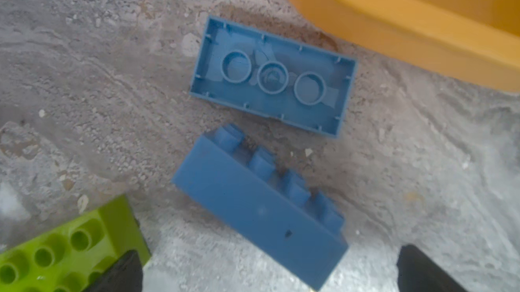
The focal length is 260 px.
**In which direction, leftward or rightward from the camera, would a sideways sweep of the green brick at pixel (19, 287) bring it into contact with the blue brick at pixel (291, 221)?**
Rightward

**On which side should I place a label so it stays clear of the green brick at pixel (19, 287), right or left?**
Right

**Going from the top of the image toward the bottom, which do you get to later: the green brick at pixel (19, 287) or the blue brick at pixel (291, 221)?**
The green brick

**Ranking the objects by how close they appear to the image's bottom edge, closest first, does the blue brick at pixel (291, 221) rank above the green brick at pixel (19, 287)?**
No

